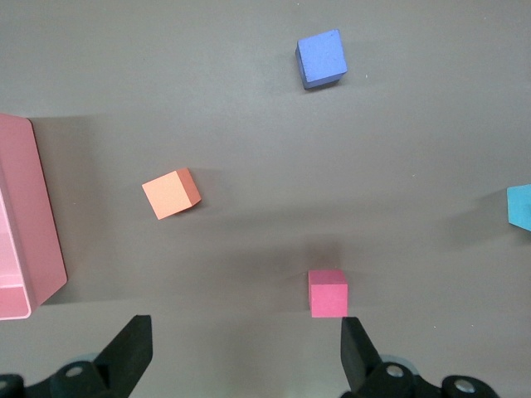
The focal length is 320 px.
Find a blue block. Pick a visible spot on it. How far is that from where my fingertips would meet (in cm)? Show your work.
Where the fingertips would meet: at (247, 324), depth: about 16.4 cm
Blue block: at (319, 53), depth: about 44.6 cm
Forward = object depth - fingertip depth = 44.6 - 16.4 = 28.2 cm
Right of the fingertips: about 8.2 cm
Down from the fingertips: about -27.0 cm
Total distance = sqrt(forward^2 + right^2 + down^2) = sqrt(28.2^2 + 8.2^2 + (-27.0)^2) = 39.9 cm
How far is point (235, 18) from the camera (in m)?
0.495
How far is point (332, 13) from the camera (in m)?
0.488
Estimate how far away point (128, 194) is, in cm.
55.9
